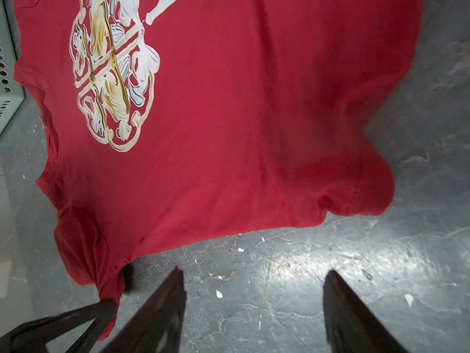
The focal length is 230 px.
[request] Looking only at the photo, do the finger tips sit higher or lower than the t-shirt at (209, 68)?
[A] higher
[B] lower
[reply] B
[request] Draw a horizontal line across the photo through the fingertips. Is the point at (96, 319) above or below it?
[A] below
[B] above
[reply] A
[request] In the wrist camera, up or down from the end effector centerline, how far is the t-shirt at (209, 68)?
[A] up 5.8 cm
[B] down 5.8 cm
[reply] A
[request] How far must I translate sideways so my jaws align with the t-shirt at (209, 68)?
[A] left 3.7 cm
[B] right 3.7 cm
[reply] A
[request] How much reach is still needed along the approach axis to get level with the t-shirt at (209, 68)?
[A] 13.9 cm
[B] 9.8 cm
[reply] A
